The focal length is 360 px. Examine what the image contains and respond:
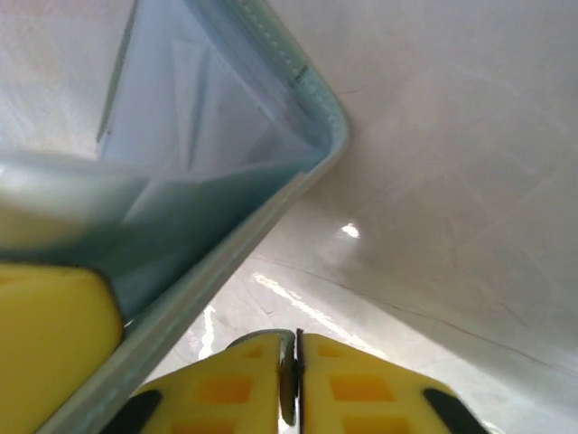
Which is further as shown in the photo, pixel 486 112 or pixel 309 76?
pixel 309 76

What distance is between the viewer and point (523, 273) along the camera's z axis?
73 mm

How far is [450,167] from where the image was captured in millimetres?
76

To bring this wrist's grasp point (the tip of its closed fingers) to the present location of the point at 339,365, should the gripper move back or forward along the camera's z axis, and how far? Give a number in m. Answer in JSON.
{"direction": "back", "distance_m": 0.022}

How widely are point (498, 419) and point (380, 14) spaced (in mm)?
100

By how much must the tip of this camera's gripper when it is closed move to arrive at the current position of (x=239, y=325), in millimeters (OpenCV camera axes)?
(-20, 10, 57)

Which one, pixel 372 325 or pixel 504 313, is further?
pixel 372 325

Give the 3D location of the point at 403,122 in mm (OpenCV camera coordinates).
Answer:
(26, -21, 79)

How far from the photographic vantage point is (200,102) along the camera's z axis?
11.5cm

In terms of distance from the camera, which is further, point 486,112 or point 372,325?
point 372,325

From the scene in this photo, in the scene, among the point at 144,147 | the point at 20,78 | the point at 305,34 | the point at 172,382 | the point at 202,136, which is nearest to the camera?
the point at 172,382

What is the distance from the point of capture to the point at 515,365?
81mm

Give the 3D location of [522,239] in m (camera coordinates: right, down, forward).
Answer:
(0.048, 0.004, 0.071)

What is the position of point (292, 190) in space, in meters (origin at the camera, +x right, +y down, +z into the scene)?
(0.002, -0.007, 0.087)

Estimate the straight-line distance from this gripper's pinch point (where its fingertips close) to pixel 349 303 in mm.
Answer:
25

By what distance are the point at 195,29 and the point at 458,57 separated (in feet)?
0.253

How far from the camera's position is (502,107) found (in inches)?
2.60

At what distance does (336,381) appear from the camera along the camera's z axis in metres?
0.068

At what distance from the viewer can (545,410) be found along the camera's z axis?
80mm

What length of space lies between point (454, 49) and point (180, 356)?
0.641 ft

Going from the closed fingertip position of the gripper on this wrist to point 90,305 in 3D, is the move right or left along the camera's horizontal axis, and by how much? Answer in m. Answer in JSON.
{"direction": "left", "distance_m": 0.032}

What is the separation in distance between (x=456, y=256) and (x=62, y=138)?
0.697ft

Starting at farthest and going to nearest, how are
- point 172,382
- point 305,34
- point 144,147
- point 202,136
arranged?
point 144,147 → point 202,136 → point 305,34 → point 172,382

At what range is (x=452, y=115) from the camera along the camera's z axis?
2.82 inches

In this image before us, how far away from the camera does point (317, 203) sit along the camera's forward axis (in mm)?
102

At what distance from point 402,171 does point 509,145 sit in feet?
0.072

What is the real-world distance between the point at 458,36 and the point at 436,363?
79 mm
